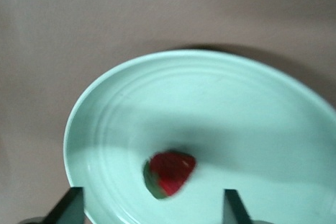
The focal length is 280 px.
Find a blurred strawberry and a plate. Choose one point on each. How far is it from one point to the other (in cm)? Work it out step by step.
Blurred strawberry: at (169, 173), depth ~ 18.6 cm
Plate: at (262, 136), depth ~ 17.8 cm
Gap across the image ~ 6.5 cm
Depth gap = 18.6 - 17.8 = 0.8 cm
Total distance = sqrt(gap across the image**2 + depth gap**2) = sqrt(6.5**2 + 0.8**2) = 6.5 cm
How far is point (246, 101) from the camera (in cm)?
17.0
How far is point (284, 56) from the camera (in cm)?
15.7
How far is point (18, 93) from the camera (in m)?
0.229
